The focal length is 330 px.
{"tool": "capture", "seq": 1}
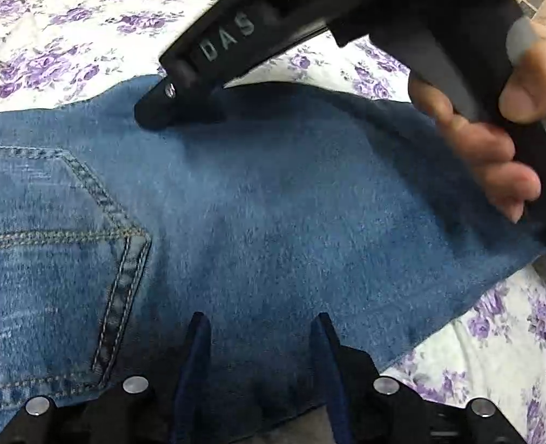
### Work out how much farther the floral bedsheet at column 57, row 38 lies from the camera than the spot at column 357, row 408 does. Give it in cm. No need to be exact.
The floral bedsheet at column 57, row 38 sits 13 cm further back.

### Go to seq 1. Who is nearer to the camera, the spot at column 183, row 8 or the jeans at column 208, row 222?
Pretty sure it's the jeans at column 208, row 222.

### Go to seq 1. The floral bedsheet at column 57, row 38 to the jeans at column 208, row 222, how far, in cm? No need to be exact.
Looks like 22 cm.

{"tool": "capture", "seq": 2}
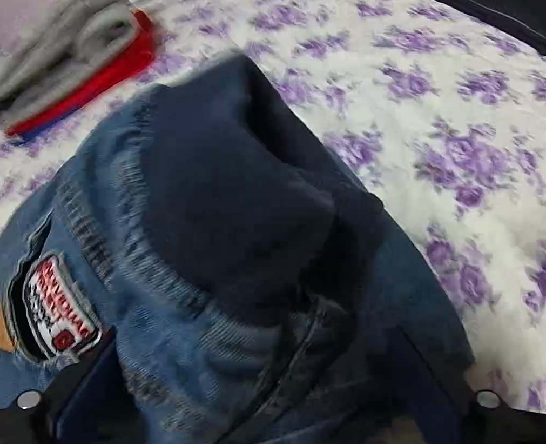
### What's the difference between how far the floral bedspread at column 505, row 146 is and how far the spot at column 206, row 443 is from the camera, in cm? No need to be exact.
Roughly 10 cm farther from the camera.

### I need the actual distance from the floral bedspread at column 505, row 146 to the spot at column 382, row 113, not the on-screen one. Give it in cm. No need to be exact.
roughly 9 cm

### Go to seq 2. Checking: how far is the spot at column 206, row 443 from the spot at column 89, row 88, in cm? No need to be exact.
They're about 38 cm apart.

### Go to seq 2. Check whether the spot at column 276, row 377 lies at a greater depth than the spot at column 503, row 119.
no

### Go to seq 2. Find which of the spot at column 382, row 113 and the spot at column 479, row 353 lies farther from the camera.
The spot at column 382, row 113 is the more distant one.

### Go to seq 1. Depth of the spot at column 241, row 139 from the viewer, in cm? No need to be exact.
16 cm from the camera.

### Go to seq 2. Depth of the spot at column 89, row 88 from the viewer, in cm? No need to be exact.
It's about 33 cm away.

